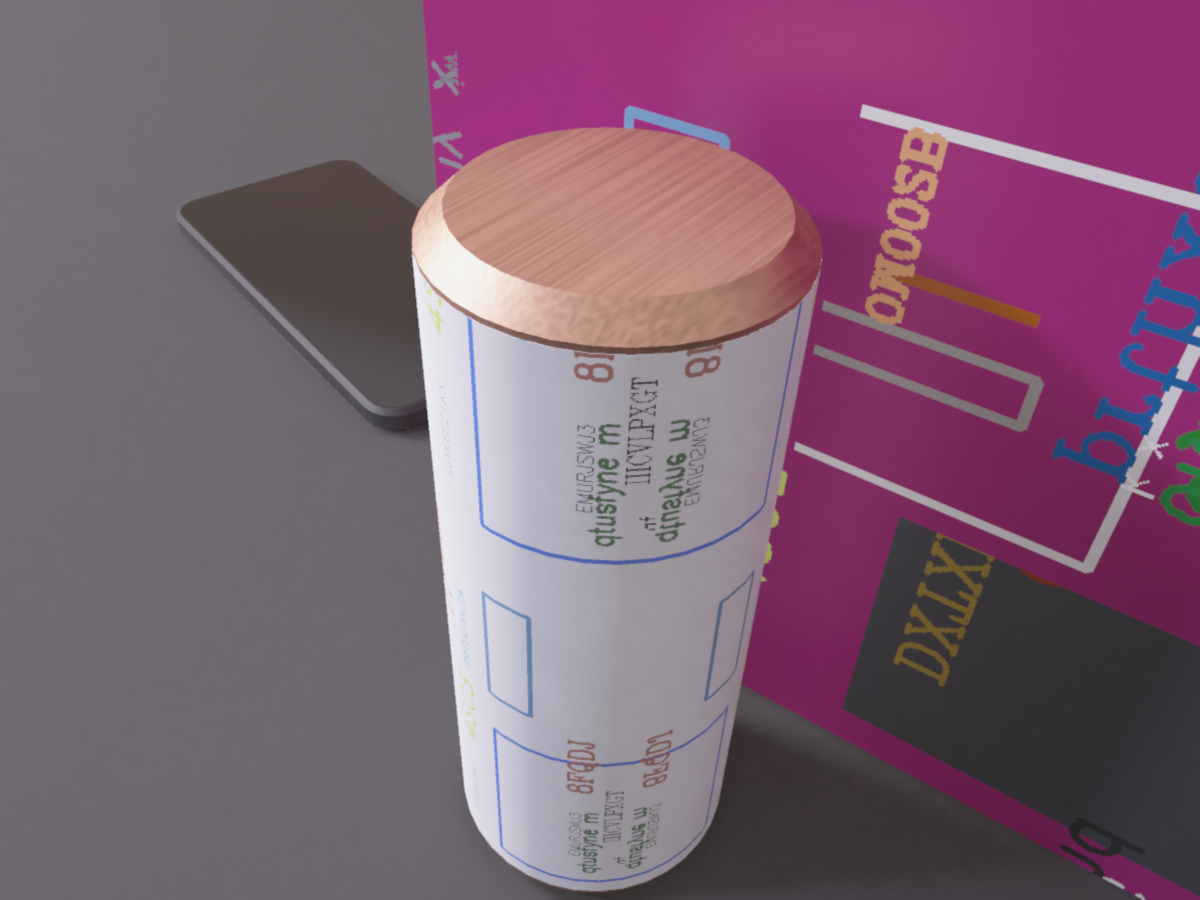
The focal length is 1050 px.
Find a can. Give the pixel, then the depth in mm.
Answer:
(606, 477), 130 mm

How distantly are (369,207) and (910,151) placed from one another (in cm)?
27.7

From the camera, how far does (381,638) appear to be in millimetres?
249

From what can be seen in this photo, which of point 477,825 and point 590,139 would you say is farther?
point 477,825

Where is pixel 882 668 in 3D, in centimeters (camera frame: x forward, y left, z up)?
(21.2, -5.7, -4.4)

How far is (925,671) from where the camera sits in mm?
205

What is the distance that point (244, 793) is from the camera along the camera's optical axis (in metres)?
0.218

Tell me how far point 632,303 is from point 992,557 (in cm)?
9.7

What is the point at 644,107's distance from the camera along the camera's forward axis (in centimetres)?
17.2

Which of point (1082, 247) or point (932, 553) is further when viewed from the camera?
point (932, 553)

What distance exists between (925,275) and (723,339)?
0.055m

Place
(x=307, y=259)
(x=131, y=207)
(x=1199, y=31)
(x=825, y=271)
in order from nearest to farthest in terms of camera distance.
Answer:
(x=1199, y=31)
(x=825, y=271)
(x=307, y=259)
(x=131, y=207)

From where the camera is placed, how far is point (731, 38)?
0.157 metres

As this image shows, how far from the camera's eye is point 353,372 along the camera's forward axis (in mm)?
314

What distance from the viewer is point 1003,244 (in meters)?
0.150

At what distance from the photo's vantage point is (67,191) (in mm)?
410

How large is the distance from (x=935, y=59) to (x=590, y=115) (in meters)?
0.060

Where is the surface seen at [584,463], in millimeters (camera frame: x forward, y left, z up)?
(129, 2, -2)
